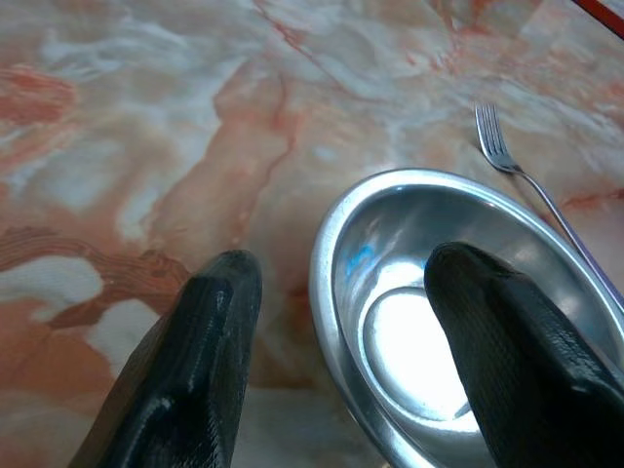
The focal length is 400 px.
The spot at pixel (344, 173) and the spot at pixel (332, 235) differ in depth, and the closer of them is the spot at pixel (332, 235).
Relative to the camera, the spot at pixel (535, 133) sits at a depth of 12.1 in.
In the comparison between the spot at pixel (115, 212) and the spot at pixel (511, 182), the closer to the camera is the spot at pixel (115, 212).
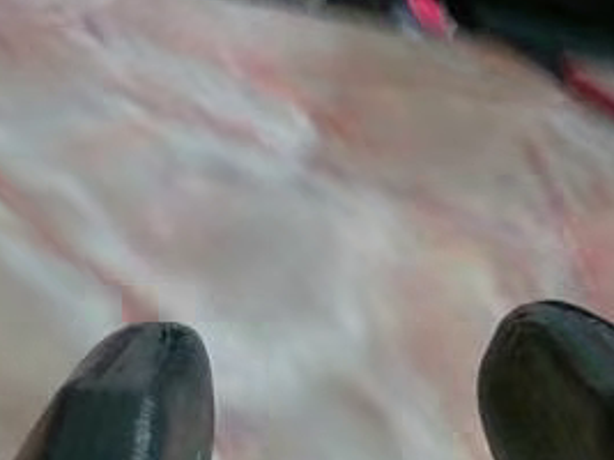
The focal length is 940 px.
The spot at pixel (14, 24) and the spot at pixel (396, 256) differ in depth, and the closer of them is the spot at pixel (396, 256).
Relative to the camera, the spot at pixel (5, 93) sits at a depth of 19.8 in.
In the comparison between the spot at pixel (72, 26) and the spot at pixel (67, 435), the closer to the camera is the spot at pixel (67, 435).
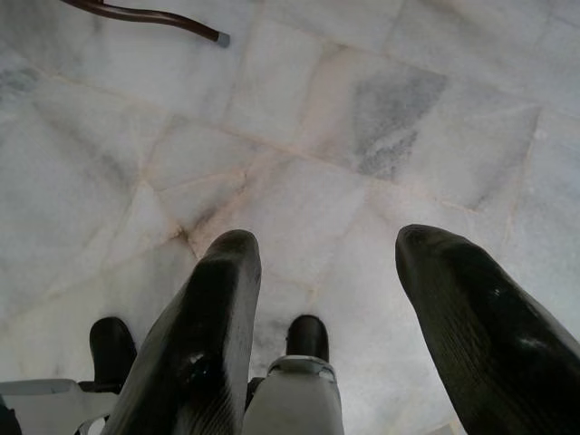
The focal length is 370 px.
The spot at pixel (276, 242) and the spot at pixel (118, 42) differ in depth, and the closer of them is the spot at pixel (276, 242).
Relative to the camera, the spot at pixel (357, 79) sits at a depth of 28.7 in.
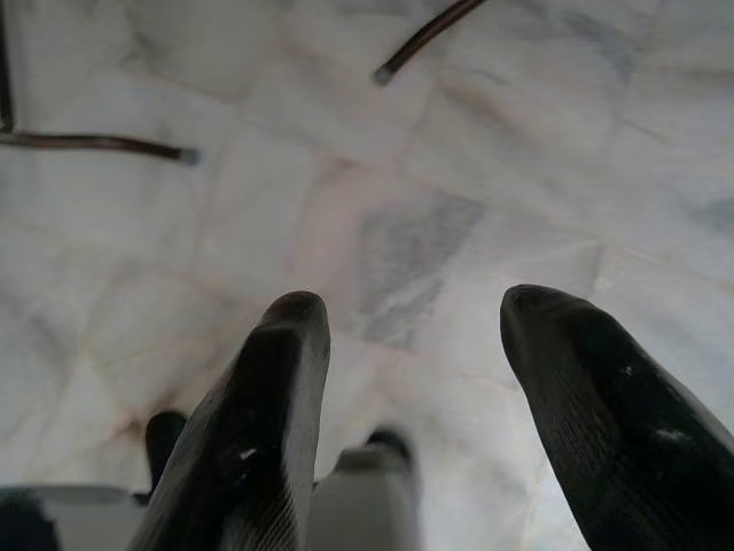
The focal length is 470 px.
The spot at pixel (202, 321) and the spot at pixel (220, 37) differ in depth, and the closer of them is the spot at pixel (202, 321).
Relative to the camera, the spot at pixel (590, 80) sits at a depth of 30.1 in.
